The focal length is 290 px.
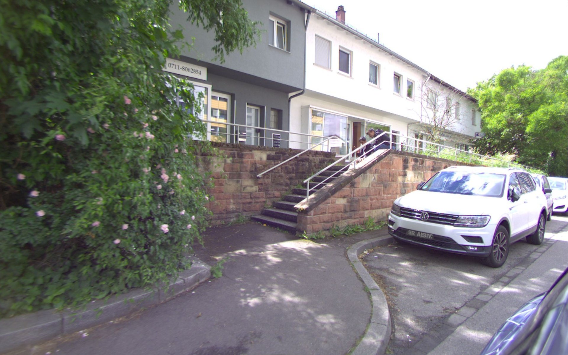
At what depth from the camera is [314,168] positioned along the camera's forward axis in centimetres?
854

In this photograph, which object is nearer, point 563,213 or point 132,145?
point 132,145

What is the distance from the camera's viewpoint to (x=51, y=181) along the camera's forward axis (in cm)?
261

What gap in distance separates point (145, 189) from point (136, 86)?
43.0 inches

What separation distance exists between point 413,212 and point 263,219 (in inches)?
126

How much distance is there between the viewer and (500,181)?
619 centimetres

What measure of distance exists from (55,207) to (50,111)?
79 cm

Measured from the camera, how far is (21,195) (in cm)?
327

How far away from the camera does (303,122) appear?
1334 centimetres

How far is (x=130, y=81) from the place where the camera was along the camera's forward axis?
3.04 meters

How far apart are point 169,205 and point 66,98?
4.36 ft

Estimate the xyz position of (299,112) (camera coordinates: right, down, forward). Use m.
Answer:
(0.90, -2.69, 13.38)

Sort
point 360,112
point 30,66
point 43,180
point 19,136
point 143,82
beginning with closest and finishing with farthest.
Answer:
point 30,66, point 19,136, point 43,180, point 143,82, point 360,112

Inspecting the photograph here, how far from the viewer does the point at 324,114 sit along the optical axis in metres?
15.0

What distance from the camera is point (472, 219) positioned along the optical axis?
15.6ft

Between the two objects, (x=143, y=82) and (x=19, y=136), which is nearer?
(x=19, y=136)

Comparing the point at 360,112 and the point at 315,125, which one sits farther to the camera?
the point at 360,112

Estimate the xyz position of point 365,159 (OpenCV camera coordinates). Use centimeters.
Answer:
(209, -34, 716)

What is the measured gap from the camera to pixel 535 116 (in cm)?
1939

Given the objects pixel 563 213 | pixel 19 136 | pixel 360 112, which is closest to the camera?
pixel 19 136

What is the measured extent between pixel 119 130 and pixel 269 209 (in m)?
4.84

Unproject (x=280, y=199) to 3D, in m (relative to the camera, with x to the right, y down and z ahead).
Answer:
(0.00, 0.66, 7.80)

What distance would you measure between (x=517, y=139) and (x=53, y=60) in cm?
3722
